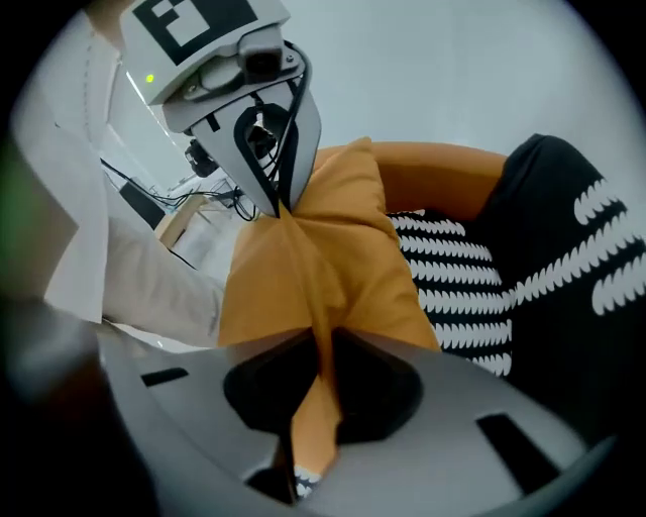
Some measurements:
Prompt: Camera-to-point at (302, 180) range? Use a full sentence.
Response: Seen from the camera, the point at (302, 180) lies at a depth of 12.4 centimetres.

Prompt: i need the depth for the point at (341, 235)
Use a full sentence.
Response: The point at (341, 235) has a depth from the camera of 15.1 centimetres.

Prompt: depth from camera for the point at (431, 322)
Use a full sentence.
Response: Along the camera's viewing axis, the point at (431, 322) is 24.6 centimetres out.

